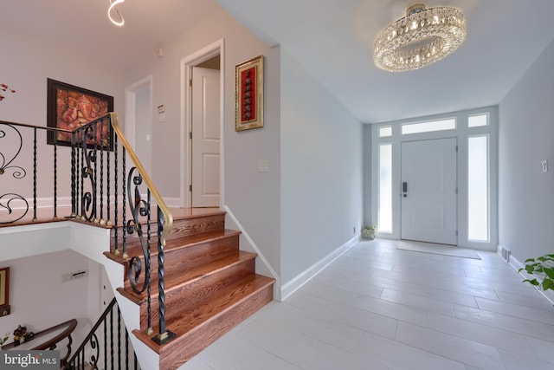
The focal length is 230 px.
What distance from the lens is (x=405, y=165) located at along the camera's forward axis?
15.2 ft

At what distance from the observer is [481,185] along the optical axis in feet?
13.2

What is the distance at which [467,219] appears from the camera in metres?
4.11

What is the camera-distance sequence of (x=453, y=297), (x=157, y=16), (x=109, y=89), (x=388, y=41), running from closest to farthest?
(x=388, y=41) → (x=453, y=297) → (x=157, y=16) → (x=109, y=89)

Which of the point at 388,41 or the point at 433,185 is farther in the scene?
the point at 433,185

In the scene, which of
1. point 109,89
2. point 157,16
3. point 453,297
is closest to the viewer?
point 453,297

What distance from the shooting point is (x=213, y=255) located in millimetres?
2221

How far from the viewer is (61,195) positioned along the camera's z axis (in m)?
3.52

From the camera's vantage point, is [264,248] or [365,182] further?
[365,182]

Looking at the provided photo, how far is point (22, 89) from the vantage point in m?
3.16

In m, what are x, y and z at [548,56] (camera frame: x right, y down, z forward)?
(2.66, -1.26, 2.22)

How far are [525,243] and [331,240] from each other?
2.28 m

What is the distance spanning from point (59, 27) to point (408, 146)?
6.01 metres

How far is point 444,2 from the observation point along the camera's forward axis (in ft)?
5.74

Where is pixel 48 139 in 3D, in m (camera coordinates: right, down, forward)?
(-3.45, -0.69, 3.42)

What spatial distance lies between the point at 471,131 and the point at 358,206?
7.76ft

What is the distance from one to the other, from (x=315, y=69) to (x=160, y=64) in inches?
96.9

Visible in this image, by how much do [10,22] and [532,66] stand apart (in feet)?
21.0

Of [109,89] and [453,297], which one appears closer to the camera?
[453,297]

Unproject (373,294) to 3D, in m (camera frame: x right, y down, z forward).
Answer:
(1.01, 1.14, 2.37)

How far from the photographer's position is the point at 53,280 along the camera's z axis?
11.3ft

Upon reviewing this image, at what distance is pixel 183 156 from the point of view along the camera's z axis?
3.12 meters

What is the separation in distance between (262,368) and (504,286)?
284 cm
